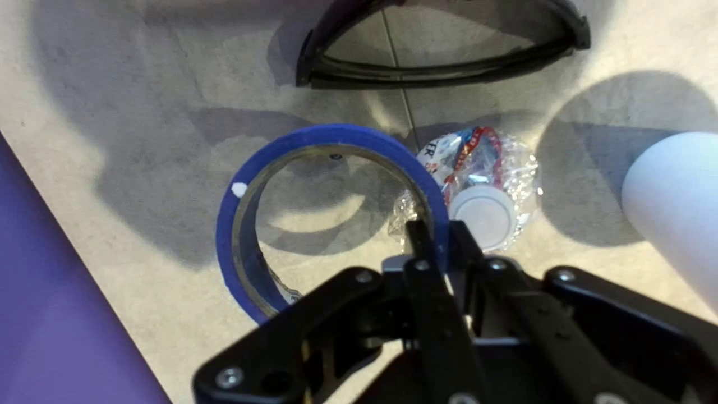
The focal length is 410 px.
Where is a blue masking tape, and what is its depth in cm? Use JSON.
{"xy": [337, 135], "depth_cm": 15.7}
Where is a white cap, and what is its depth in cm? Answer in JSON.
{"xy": [483, 216], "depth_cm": 17.7}
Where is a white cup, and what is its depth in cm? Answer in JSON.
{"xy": [673, 191], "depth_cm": 18.1}
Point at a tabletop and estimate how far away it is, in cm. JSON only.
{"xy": [168, 314], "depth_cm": 27.0}
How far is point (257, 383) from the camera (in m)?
0.08
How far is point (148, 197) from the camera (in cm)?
24.1
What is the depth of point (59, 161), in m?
0.24
